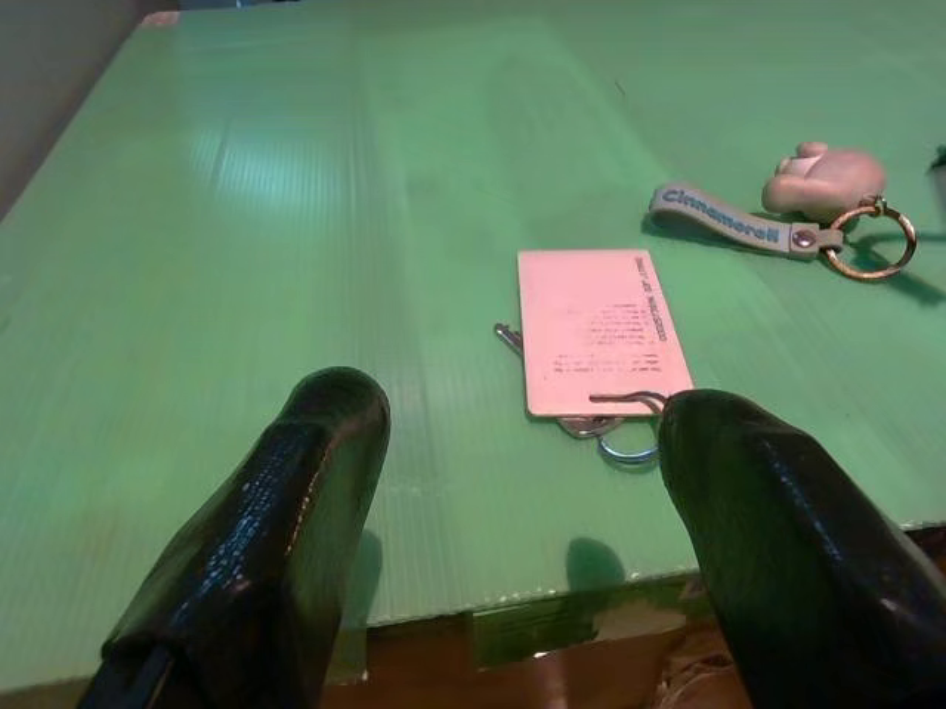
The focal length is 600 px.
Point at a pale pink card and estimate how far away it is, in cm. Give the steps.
Pixel: (600, 330)
Edge pixels: (524, 336), (674, 330)
Size in pixels = √((674 - 524)² + (336 - 330)²) = 150 px
Real size ≈ 4.9 cm
Depth = focal length × real size / size in pixels = 600 × 4.9 / 150 = 19.6 cm
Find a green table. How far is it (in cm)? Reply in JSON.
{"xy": [266, 192], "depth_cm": 26.2}
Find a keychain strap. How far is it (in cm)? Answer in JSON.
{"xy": [722, 220], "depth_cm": 23.0}
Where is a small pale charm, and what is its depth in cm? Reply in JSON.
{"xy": [822, 177], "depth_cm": 23.0}
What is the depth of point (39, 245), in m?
0.237
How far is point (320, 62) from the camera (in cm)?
36.3
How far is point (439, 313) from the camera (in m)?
0.208
